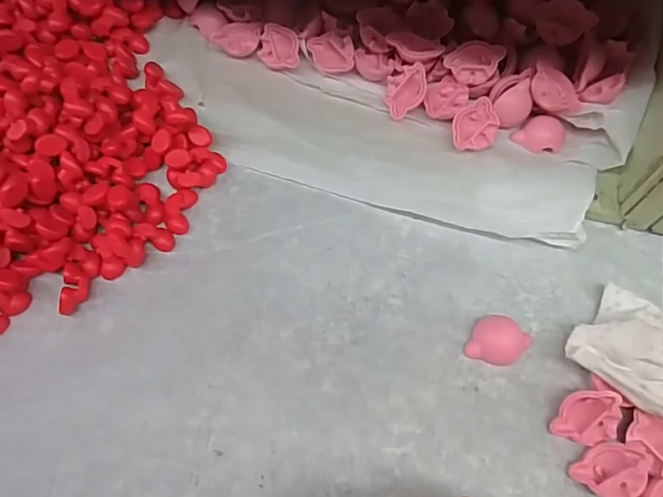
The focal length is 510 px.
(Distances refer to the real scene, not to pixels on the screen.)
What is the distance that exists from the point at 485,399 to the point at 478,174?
140mm

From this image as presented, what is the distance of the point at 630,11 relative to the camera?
33.5 centimetres

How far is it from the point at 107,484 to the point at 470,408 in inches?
7.82

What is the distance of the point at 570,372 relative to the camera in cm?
30.0

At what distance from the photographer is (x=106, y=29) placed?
14.16 inches

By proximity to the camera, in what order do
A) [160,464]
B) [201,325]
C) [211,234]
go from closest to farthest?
[160,464] → [201,325] → [211,234]

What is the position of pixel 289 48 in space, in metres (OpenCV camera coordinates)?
(-0.029, -0.140, 0.361)

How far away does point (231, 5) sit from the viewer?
37.1 cm

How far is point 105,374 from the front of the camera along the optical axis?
11.26 inches

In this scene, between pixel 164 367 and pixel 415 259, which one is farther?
pixel 415 259

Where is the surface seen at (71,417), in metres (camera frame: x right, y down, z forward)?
(-0.140, 0.091, 0.276)

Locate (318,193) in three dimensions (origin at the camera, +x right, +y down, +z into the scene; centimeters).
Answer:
(-0.9, -3.7, 34.3)

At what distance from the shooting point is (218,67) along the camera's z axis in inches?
14.50

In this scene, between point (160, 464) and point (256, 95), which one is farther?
point (256, 95)

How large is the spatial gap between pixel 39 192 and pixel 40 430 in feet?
0.448

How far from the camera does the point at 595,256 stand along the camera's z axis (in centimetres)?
33.0

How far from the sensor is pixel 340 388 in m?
0.292

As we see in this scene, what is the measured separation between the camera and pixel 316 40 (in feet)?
1.194

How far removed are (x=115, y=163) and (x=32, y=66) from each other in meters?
0.083

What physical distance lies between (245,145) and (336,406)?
0.184 meters

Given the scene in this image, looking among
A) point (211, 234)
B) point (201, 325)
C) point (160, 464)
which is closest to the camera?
point (160, 464)

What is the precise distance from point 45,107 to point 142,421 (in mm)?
205

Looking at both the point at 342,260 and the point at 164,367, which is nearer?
the point at 164,367
